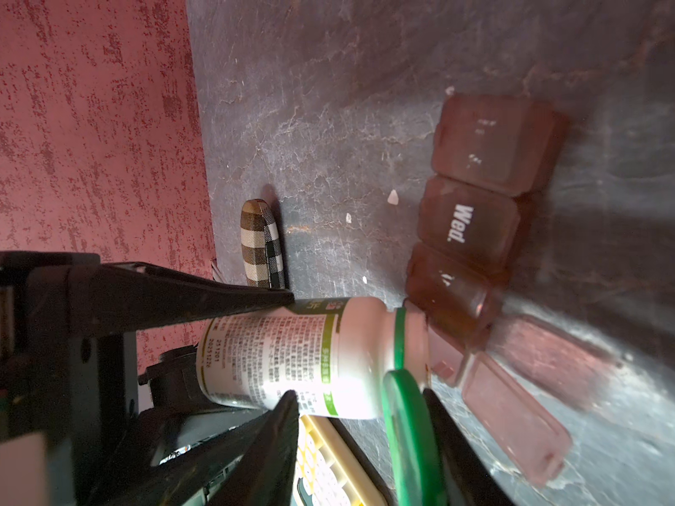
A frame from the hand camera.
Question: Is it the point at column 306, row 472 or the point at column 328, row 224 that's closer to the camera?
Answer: Between the point at column 306, row 472 and the point at column 328, row 224, the one closer to the camera is the point at column 328, row 224.

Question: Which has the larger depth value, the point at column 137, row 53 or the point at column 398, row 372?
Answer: Between the point at column 137, row 53 and the point at column 398, row 372, the greater distance from the camera belongs to the point at column 137, row 53.

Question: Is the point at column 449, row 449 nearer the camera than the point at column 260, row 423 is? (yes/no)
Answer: yes

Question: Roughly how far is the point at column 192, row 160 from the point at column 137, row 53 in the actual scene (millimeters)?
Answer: Measured point to point, the point at column 192, row 160 and the point at column 137, row 53 are 182 mm apart.

